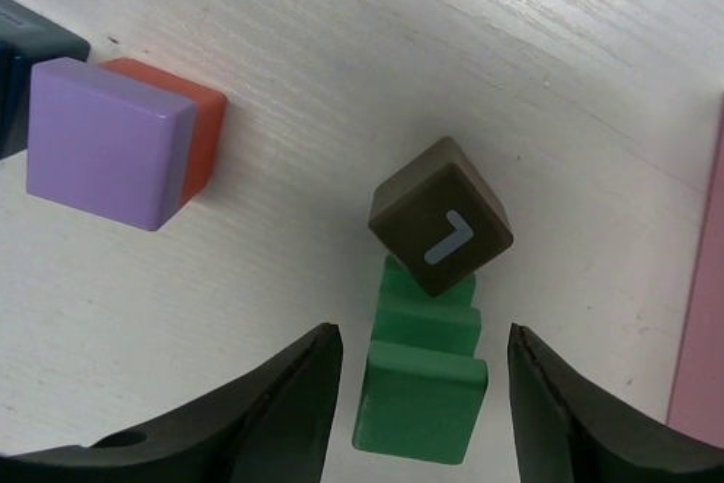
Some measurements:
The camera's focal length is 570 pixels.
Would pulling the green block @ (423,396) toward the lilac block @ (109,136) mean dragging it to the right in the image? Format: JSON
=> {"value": "no"}
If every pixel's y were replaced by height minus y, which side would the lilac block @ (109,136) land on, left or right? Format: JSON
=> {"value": "left"}
